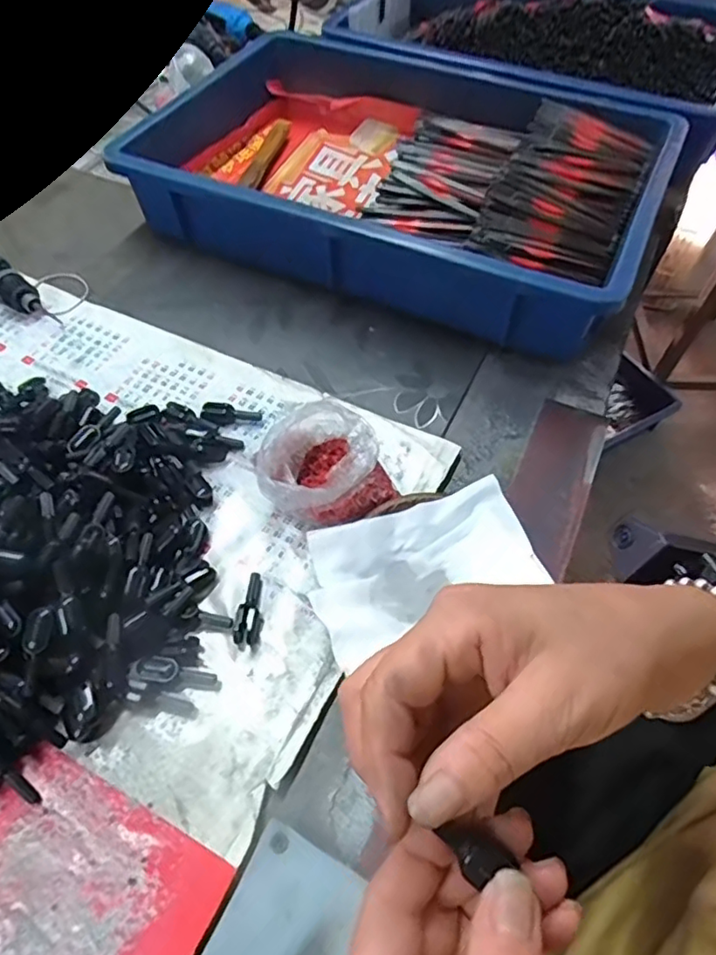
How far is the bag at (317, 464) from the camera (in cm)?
38.0
